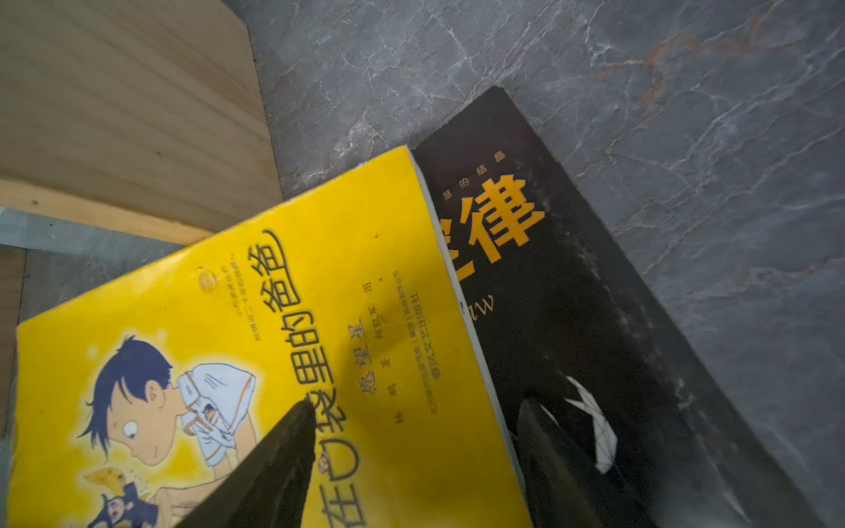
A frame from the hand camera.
**sideways offset the black book at [571, 297] vs gripper
I need it in cm.**
right by 5.3

**Find the gripper-frame vertical offset from the pointing axis to the black book at [571, 297]. I need it in cm.**
up by 3.1

**How far in front of the end effector tip, along its axis, is the black book at [571, 297] in cm?**
1.9

